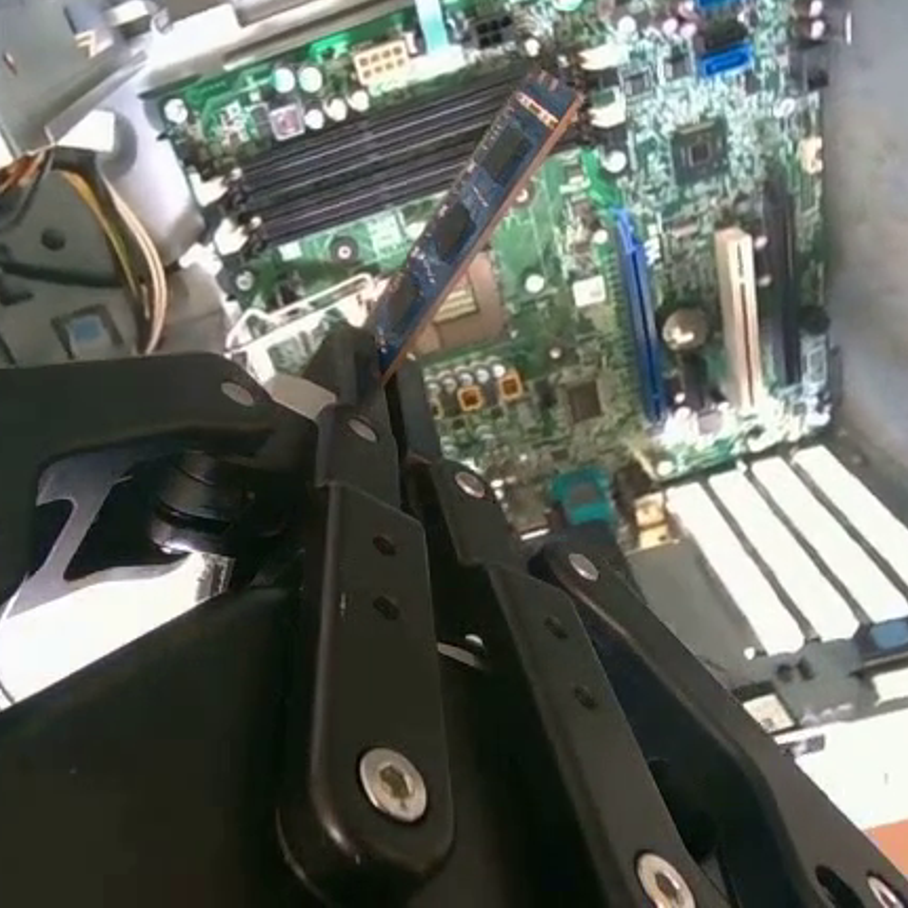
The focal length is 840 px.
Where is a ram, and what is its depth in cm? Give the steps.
Location: (479, 211)
Edge pixels: (375, 338), (561, 82)
Size in the image = √((561 − 375)² + (338 − 82)²) = 316 px
Real size ≈ 5.3 cm
Distance = focal length × real size ÷ size in the image = 840 × 5.3 ÷ 316 = 14.1 cm
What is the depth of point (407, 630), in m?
0.079
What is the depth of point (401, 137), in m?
0.315
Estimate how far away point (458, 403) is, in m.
0.380
